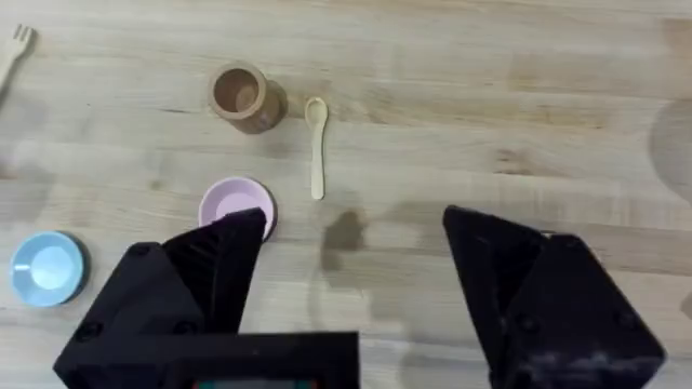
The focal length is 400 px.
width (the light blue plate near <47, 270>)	8.0 cm
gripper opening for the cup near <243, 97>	5.4 cm
